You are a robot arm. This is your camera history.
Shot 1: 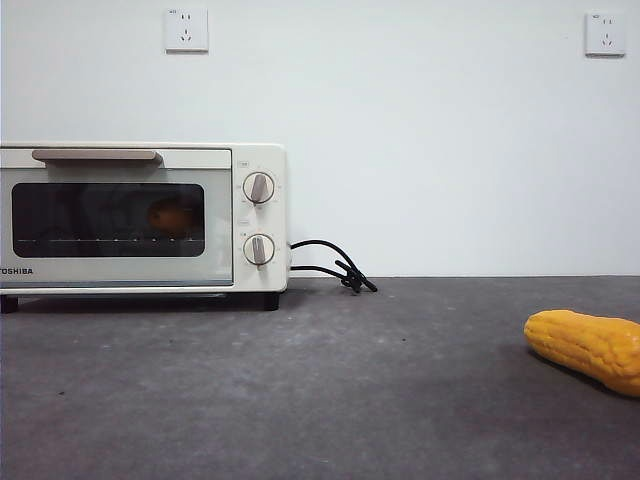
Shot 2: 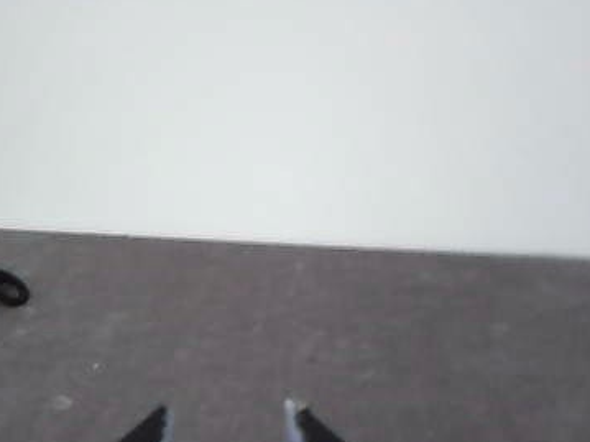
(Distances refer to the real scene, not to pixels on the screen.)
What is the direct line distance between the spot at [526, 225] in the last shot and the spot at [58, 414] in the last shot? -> Around 53.6 cm.
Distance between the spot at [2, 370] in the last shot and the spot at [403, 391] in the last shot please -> The distance is about 27.5 cm.
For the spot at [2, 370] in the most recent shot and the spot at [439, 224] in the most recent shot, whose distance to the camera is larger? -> The spot at [439, 224] in the most recent shot, I'd say.
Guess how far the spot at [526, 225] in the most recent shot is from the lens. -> Roughly 79.5 cm.
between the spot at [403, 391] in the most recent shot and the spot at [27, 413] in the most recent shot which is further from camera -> It would be the spot at [403, 391] in the most recent shot.
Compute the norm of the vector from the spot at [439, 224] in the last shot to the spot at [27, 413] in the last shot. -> They're about 48.8 cm apart.
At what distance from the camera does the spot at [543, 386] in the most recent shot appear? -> Around 53.1 cm.
